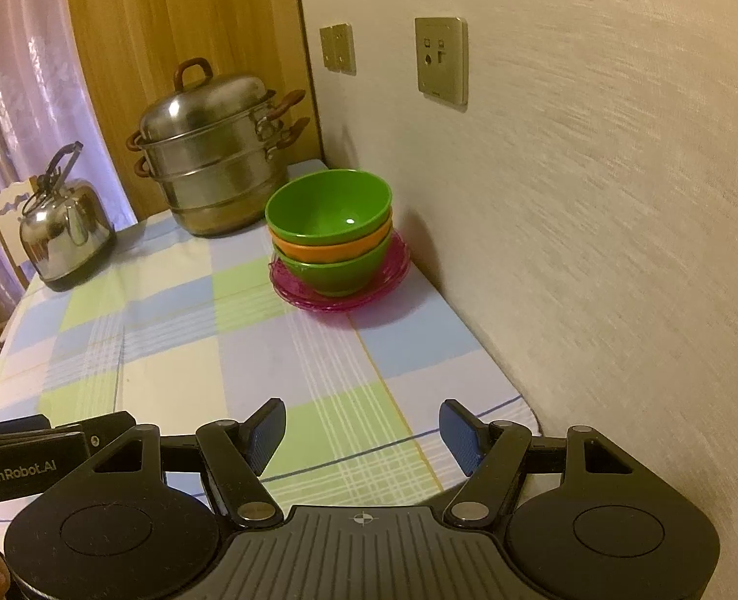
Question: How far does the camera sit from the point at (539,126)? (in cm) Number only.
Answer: 22.4

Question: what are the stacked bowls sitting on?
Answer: a pink plate

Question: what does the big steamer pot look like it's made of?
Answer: shiny metal

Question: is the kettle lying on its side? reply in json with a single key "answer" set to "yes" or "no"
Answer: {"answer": "no"}

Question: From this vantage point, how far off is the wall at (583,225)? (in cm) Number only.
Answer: 21.9

